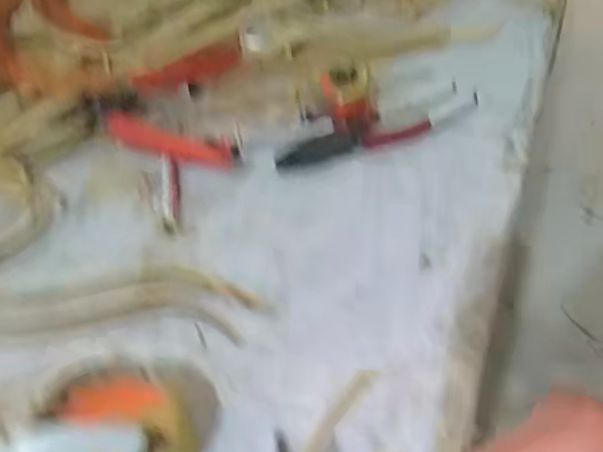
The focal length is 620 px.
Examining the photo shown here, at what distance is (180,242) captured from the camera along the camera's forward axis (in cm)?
46.1

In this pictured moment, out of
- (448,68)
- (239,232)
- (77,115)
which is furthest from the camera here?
(448,68)

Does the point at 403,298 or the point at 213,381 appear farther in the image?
the point at 403,298

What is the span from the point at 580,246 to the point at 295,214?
50.10 inches

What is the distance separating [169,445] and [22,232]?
0.768ft

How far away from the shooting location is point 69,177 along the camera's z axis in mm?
514

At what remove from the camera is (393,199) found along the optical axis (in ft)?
1.589

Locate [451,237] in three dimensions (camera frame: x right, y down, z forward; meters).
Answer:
(0.113, 0.009, 0.469)

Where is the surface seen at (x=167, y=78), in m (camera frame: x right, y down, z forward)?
(-0.126, -0.138, 0.585)

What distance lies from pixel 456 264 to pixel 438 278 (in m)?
0.021

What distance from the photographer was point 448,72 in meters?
0.652

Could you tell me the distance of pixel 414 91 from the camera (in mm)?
656

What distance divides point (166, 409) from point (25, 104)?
34.8cm

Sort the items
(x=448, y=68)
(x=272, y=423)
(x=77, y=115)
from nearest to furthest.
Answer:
(x=272, y=423), (x=77, y=115), (x=448, y=68)

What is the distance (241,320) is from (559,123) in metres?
1.304

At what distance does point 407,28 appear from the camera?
661mm

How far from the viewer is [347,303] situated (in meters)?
0.426

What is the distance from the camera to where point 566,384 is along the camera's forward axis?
48.14 inches

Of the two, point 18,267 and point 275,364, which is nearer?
point 275,364

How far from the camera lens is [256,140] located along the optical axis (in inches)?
21.17

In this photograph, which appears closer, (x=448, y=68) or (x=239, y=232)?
(x=239, y=232)

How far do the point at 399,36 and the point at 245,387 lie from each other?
433mm

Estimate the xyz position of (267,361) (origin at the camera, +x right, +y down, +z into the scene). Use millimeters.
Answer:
(-22, 87, 399)
